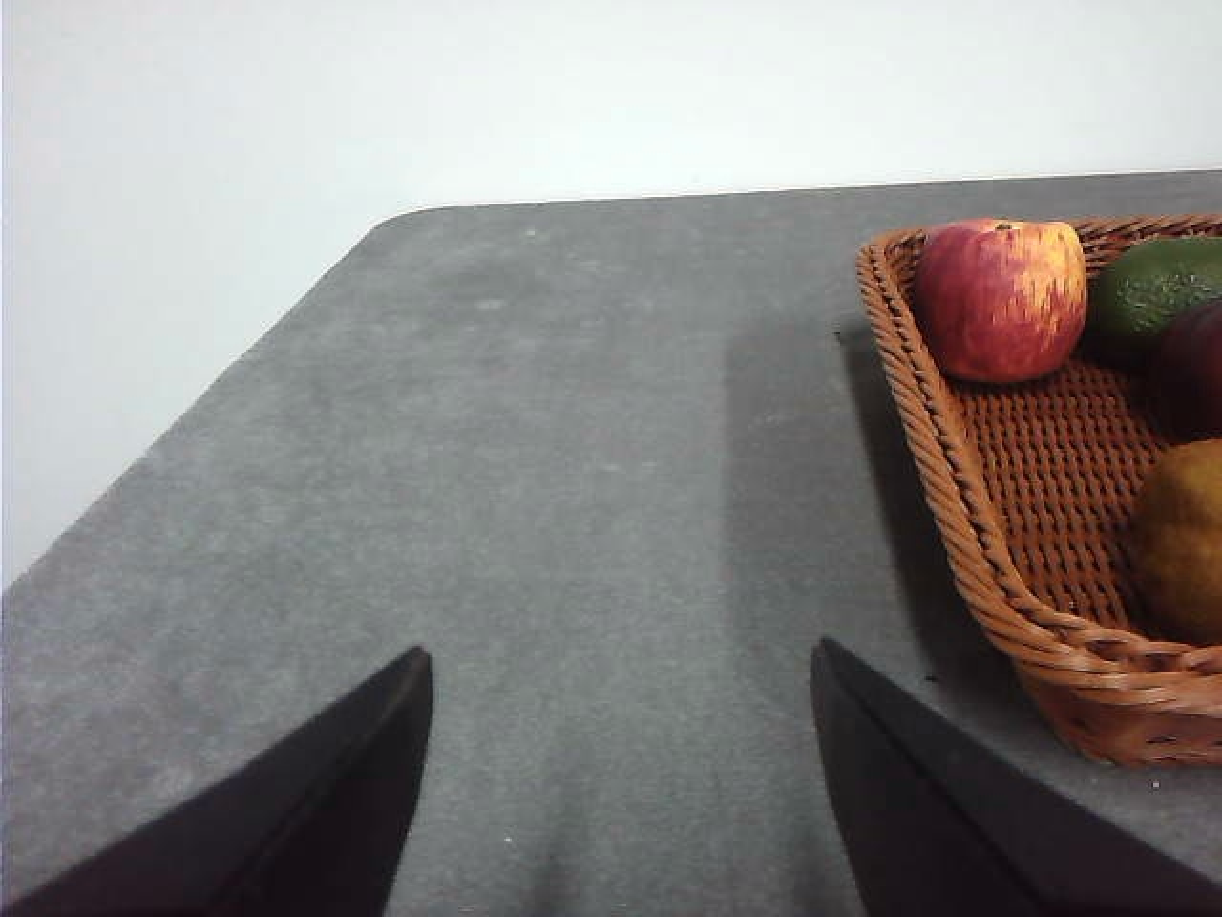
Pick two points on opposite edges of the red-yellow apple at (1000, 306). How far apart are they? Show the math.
Actual size: about 6.8 cm
Edges: (1000, 220), (1000, 383)
Apparent size = 383 - 220 = 163 px
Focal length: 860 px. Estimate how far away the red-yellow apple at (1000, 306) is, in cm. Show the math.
Depth = focal length * actual size / apparent size = 860 * 6.8 / 163 = 35.9 cm
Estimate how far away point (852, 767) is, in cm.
10.4
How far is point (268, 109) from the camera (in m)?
0.692
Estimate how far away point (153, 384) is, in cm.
82.3
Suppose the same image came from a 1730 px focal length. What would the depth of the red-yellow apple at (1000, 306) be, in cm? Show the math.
Depth = focal length * actual size / apparent size = 1730 * 6.8 / 163 = 72.2 cm
